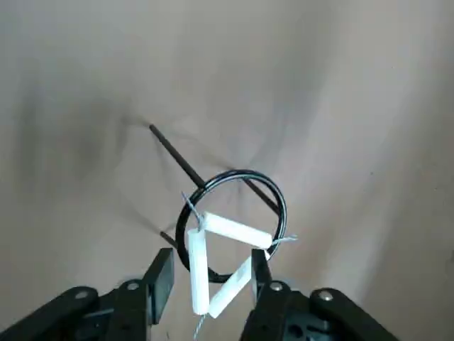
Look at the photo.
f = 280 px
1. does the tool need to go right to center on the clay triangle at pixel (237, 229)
yes
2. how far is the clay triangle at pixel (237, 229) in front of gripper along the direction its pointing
That'd be 0.6 in.
